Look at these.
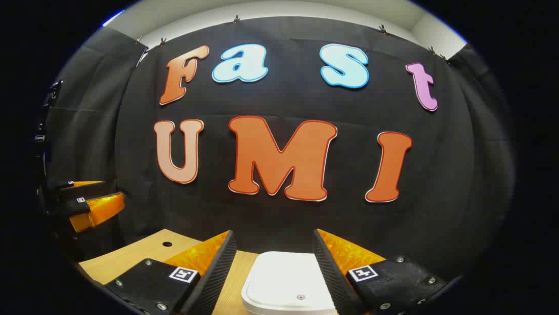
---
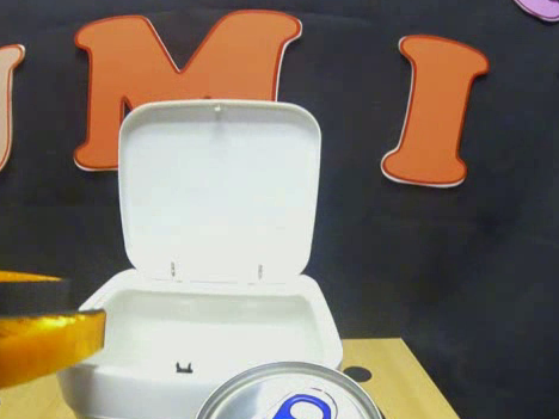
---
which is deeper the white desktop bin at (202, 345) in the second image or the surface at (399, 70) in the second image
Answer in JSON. {"estimate": "surface at (399, 70) in the second image"}
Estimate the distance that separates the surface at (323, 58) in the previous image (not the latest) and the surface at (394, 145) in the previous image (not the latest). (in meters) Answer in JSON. {"estimate_m": 0.45}
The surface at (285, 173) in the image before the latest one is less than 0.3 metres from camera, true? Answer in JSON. {"estimate": false}
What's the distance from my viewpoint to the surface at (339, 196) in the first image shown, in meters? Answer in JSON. {"estimate_m": 0.54}
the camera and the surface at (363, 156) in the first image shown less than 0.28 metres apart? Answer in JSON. {"estimate": false}
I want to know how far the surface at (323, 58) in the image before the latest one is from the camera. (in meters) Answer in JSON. {"estimate_m": 0.49}
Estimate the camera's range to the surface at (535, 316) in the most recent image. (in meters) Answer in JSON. {"estimate_m": 0.62}
